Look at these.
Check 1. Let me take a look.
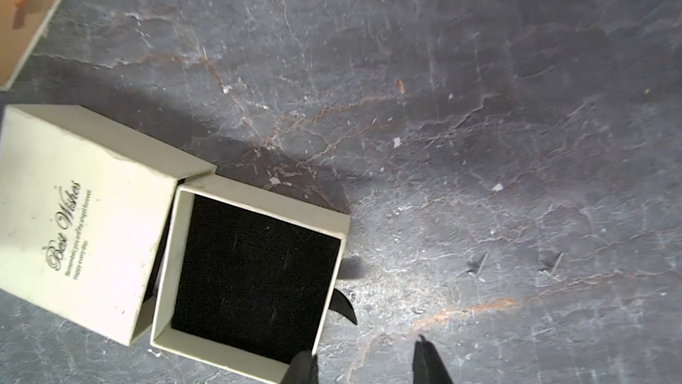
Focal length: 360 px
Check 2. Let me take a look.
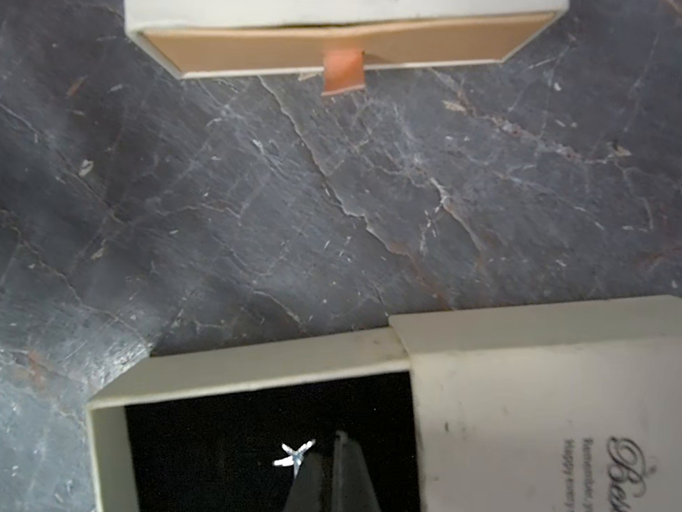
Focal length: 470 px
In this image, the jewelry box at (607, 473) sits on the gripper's right.
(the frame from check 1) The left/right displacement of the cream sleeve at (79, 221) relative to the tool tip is 12.4 cm left.
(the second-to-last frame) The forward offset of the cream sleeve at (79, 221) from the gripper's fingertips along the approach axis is 6.8 cm.
